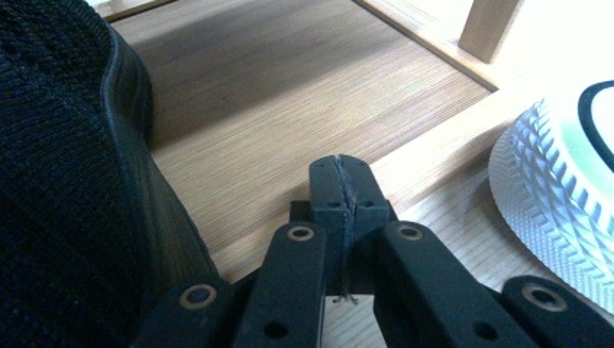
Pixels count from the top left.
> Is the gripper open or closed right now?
The gripper looks closed, with its fingertips together.
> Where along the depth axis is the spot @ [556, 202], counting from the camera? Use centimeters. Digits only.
8.3
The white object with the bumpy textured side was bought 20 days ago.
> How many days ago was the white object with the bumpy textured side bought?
20 days ago
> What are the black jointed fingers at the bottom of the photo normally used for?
They are normally used for gripping and picking things up.
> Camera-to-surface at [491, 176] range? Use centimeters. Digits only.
10.7
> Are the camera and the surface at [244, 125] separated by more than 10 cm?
Yep.
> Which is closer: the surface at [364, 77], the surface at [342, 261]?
surface at [342, 261]
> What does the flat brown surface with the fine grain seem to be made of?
It seems to be made of wood, or something with a wood-grain finish.
